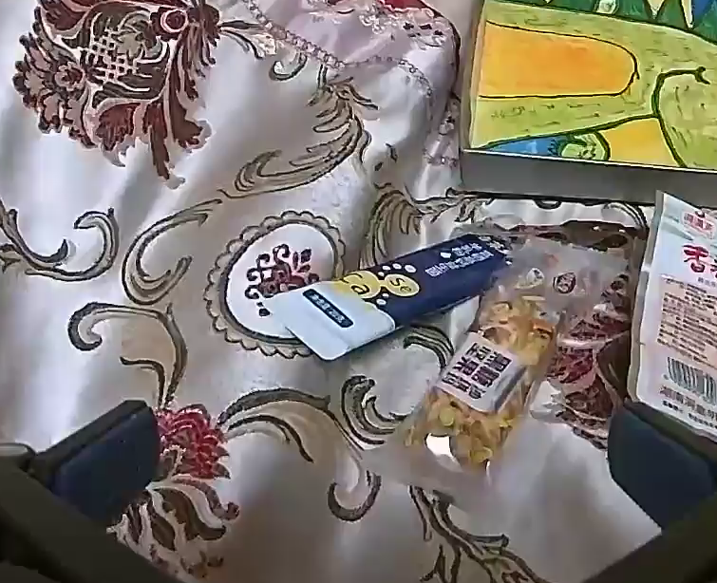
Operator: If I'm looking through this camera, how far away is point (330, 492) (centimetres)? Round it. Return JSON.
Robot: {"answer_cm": 26}
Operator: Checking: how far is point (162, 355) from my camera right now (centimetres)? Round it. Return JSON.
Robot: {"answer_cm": 28}
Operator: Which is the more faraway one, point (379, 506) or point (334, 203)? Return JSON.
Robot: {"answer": "point (334, 203)"}
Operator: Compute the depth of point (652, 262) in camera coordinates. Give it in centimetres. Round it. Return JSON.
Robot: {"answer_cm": 30}
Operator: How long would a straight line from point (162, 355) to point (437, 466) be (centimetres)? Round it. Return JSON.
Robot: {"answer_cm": 12}
